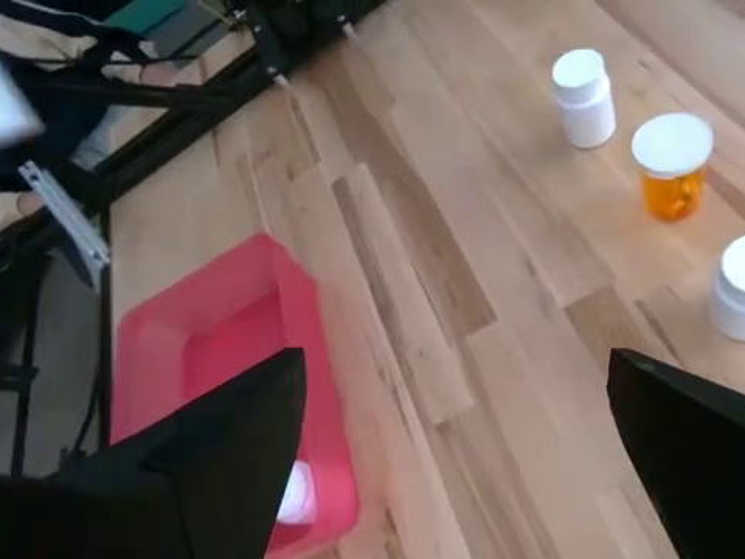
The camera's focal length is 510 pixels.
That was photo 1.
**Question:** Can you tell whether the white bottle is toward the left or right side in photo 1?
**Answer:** right

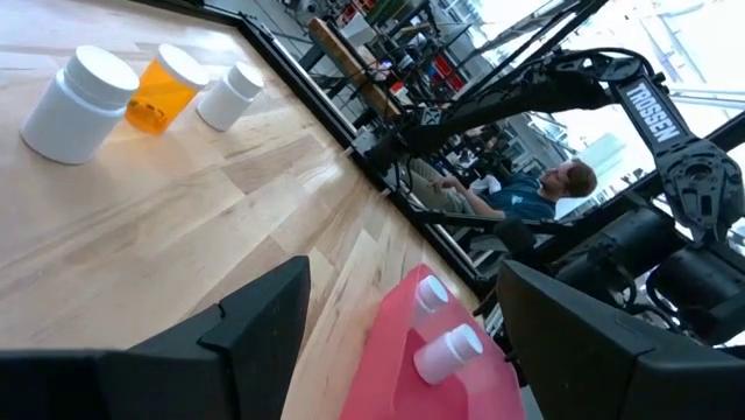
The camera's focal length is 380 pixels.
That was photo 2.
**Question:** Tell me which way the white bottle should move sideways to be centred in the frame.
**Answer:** right

